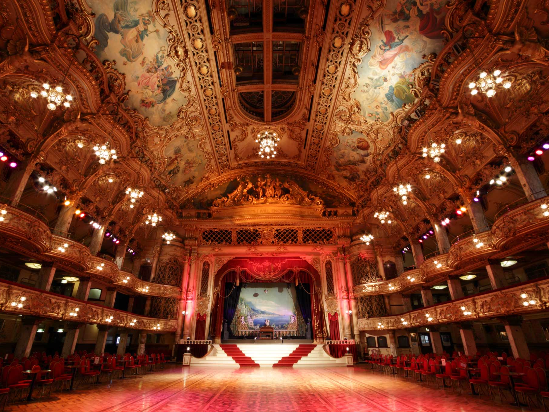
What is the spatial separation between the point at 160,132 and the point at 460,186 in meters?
15.0

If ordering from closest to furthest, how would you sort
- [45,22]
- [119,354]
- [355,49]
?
1. [45,22]
2. [355,49]
3. [119,354]

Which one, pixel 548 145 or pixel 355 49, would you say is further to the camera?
pixel 355 49

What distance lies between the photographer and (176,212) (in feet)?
68.9

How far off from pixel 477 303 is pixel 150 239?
19.1 metres

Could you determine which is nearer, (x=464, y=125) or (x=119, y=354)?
(x=464, y=125)

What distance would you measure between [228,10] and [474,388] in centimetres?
1578

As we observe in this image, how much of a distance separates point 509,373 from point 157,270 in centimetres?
1855

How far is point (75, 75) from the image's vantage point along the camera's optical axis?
34.4ft

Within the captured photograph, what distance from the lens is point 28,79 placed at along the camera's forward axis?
973cm

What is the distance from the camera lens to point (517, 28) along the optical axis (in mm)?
8895

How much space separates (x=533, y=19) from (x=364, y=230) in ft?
47.3

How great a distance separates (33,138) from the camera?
36.0 ft

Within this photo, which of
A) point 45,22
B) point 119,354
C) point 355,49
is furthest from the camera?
point 119,354

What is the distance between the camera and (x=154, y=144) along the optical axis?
51.4ft

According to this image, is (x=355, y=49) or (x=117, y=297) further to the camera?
(x=117, y=297)

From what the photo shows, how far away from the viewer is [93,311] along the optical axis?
43.2ft

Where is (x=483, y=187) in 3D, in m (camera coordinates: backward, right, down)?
(-12.86, 9.27, -0.80)

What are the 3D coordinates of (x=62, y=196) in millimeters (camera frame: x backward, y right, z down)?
(-13506, -10019, -441)

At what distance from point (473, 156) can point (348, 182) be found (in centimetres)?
862

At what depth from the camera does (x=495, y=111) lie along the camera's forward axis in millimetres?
11110

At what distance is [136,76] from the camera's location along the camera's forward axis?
40.8ft

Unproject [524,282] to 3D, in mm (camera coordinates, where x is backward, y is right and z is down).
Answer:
(-9670, 8303, 2548)
